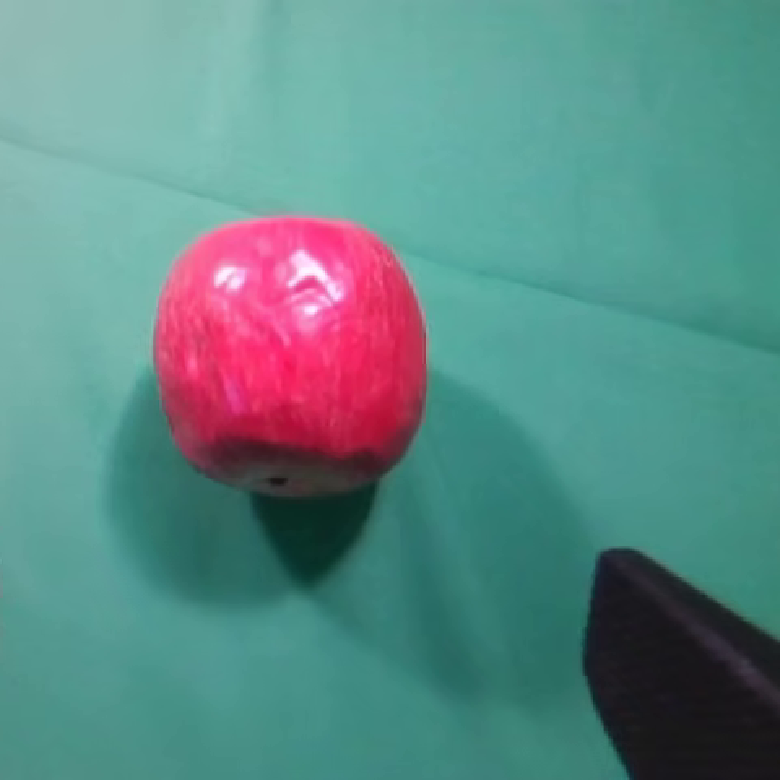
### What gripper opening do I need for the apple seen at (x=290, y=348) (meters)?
Approximately 0.071 m.

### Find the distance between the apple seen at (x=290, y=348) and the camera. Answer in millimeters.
Approximately 197 mm.

